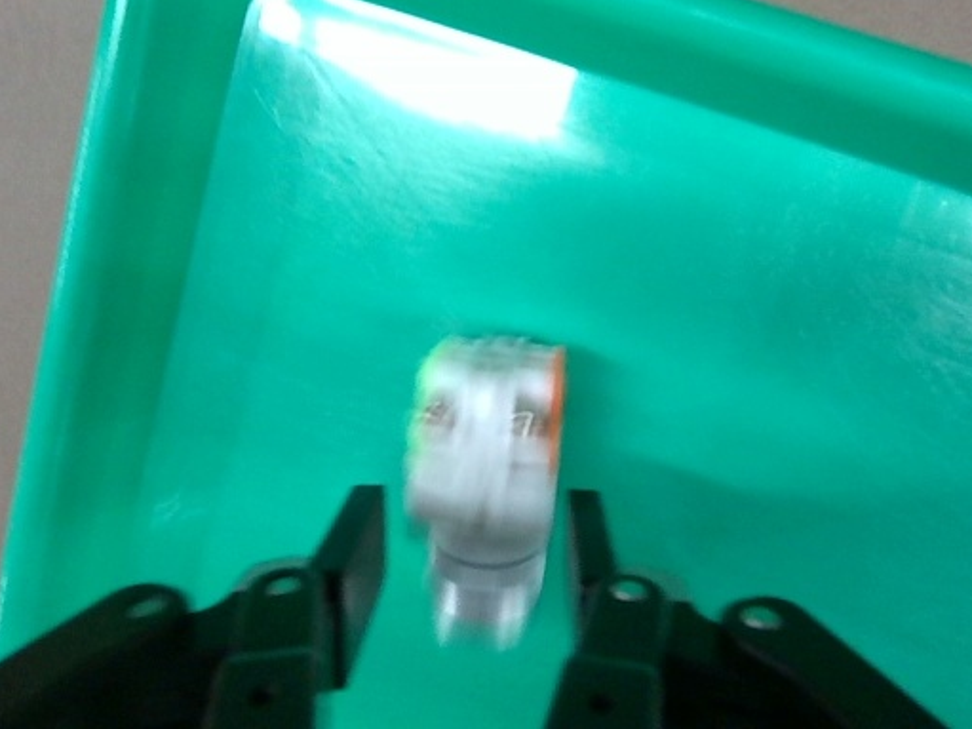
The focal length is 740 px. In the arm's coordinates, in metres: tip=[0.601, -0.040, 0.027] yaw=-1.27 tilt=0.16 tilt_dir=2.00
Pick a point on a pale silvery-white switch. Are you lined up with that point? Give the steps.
Pale silvery-white switch: at (486, 484)
Where the gripper would land: (473, 559)
Gap right in the image ≈ 0.004 m
Gap up in the image ≈ 0.021 m
Image right, in the arm's axes = (cos(yaw), sin(yaw)) = (cos(-1.27), sin(-1.27)) = (0.296, -0.955)
Image up, in the arm's axes = (-sin(yaw), cos(yaw)) = (0.955, 0.296)
Move = gap right × image right + gap up × image up = 0.004 × (0.296, -0.955) + 0.021 × (0.955, 0.296) = (0.021, 0.002) m
New position = tip + move = (0.601, -0.040) + (0.021, 0.002) = (0.622, -0.038) m
Length of the move = √(0.021² + 0.002²) = 0.021 m
Lined up (within 0.02 m)? 0.021 ≥ 0.02, so no
